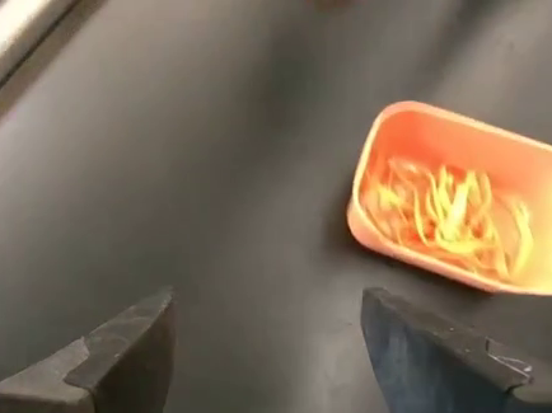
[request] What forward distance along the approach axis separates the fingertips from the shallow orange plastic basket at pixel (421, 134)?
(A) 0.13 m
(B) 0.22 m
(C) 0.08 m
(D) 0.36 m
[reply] B
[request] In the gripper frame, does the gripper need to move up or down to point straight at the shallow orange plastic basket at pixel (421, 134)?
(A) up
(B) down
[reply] A
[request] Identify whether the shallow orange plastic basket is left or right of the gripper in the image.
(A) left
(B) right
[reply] B
